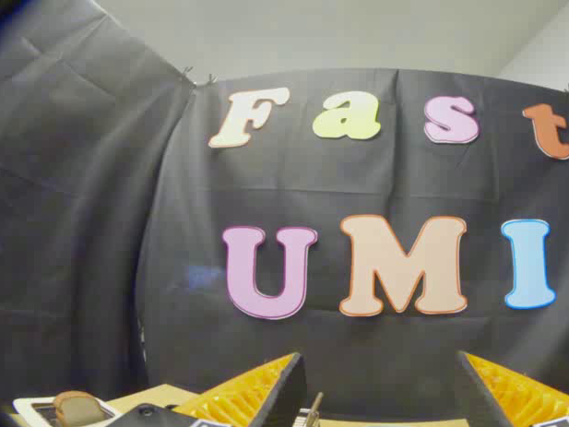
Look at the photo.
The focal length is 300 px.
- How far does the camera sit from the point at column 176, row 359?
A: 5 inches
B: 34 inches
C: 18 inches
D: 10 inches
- B
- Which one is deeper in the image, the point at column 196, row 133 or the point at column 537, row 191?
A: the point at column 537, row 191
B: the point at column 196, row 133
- B
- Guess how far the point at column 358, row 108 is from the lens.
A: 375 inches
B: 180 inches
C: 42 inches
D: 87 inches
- C
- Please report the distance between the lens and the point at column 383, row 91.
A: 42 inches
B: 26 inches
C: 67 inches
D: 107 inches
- A
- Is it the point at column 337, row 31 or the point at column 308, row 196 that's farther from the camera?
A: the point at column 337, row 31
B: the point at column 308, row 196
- A
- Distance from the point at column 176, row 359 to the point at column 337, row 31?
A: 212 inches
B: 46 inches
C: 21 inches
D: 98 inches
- D
